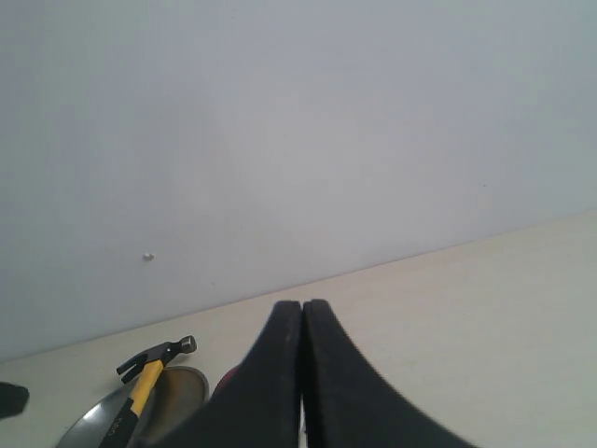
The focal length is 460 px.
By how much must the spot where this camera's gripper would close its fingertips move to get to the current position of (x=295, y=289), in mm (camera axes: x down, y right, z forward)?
(104, -4, 627)

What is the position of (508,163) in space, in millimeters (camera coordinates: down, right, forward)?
(-58, 295, 646)

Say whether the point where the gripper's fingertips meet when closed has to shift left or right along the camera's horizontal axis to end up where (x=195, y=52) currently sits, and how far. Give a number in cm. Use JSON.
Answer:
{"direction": "left", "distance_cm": 14.0}

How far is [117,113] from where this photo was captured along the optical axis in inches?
26.63

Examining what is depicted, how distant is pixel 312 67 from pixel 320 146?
10.9 cm

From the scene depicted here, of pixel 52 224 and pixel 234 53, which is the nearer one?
pixel 234 53

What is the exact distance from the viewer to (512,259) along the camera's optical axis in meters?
0.61

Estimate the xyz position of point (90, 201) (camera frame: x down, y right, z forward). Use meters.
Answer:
(-0.007, -0.330, 0.739)

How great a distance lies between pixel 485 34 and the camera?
1.919 ft

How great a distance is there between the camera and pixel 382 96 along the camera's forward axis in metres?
0.63

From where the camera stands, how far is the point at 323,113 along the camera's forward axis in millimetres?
645

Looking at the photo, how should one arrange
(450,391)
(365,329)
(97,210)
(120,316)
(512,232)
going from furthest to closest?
(120,316), (97,210), (512,232), (365,329), (450,391)

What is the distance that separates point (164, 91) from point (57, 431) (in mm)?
484

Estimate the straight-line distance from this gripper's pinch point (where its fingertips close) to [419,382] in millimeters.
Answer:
400

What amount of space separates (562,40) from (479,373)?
1.376 feet

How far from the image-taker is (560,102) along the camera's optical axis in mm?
607

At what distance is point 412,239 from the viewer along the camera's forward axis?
705mm

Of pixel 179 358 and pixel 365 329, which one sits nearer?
pixel 365 329

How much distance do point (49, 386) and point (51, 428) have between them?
5.10 inches

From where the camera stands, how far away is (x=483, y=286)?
58.1 centimetres

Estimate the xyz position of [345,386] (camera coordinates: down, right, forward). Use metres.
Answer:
(0.030, 0.008, 0.077)

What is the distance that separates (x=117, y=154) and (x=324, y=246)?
1.141ft

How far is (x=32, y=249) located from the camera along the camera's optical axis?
0.79m

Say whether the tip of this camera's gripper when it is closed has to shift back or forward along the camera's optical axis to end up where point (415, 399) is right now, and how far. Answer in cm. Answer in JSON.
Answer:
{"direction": "forward", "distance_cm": 33.1}

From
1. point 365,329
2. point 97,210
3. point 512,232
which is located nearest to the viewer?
point 365,329

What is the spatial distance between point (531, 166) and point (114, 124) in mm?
600

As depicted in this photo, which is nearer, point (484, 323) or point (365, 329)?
point (484, 323)
